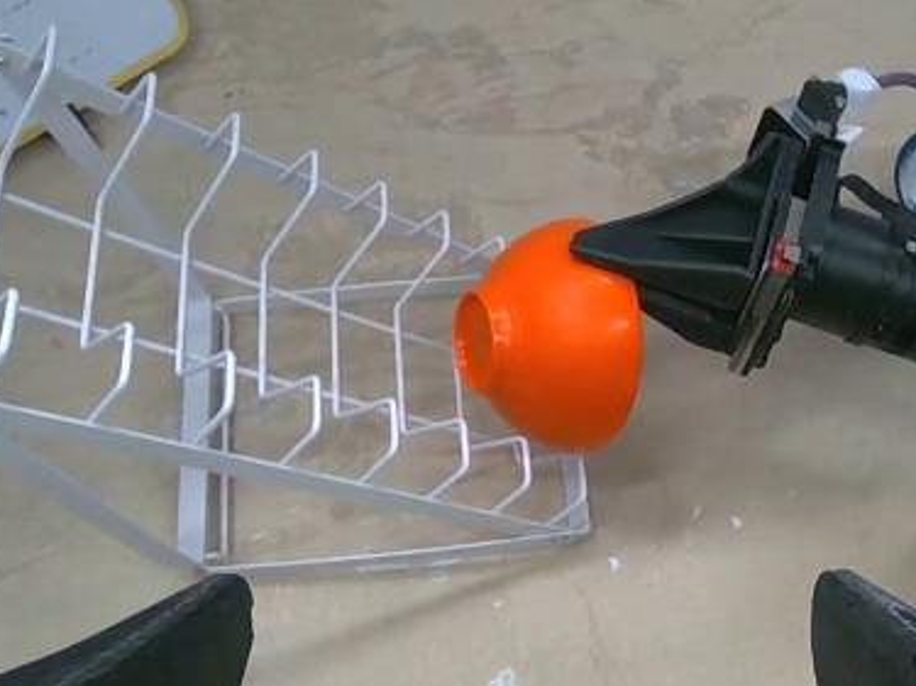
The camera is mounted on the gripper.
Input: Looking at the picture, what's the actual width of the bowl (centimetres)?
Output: 8.6
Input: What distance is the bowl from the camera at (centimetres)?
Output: 39.9
